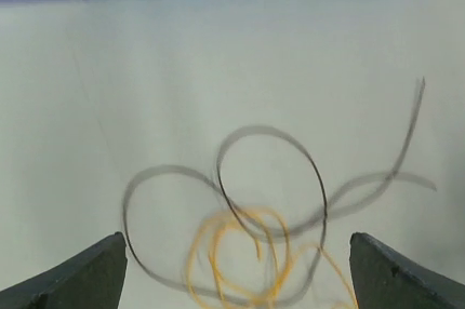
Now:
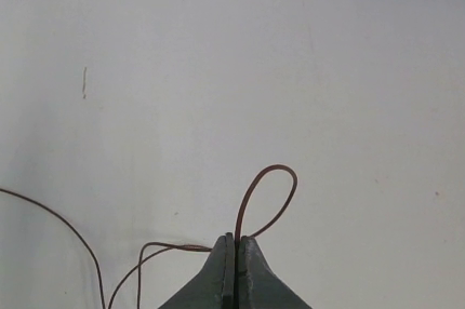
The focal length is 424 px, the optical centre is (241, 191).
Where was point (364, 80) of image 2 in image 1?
[180, 163]
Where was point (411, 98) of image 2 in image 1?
[243, 164]
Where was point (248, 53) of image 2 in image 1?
[29, 183]
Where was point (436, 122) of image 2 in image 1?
[279, 180]
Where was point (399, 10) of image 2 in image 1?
[209, 62]
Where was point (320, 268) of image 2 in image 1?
out of view
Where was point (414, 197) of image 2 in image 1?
[266, 275]
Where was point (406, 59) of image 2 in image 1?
[228, 120]
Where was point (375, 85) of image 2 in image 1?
[195, 164]
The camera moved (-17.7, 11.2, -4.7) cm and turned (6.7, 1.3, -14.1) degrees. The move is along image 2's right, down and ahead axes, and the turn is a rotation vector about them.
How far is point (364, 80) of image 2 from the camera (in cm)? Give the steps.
In image 1: (180, 163)
Lens distortion: small
With the camera's turn undone = (180, 163) rotated by (-6.7, -1.3, 14.1) degrees = (173, 197)
Parallax in x = 173 - 364 = -191 px
Pixels from centre = 173 - 241 = -68 px
Depth = (focal length * move right - pixels from centre * move ahead) / parallax = (424 * (-17.7) - (-68) * (-4.7)) / (-191) = (-7504.8 - 319.6) / (-191) = -7824.4 / (-191) = 41.0 cm
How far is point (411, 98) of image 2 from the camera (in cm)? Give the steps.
In image 1: (243, 164)
Lens distortion: small
With the camera's turn undone = (243, 164) rotated by (-6.7, -1.3, 14.1) degrees = (234, 213)
Parallax in x = 234 - 411 = -177 px
Pixels from centre = 234 - 241 = -7 px
Depth = (focal length * move right - pixels from centre * move ahead) / parallax = (424 * (-17.7) - (-7) * (-4.7)) / (-177) = (-7504.8 - 32.9) / (-177) = -7537.7 / (-177) = 42.6 cm
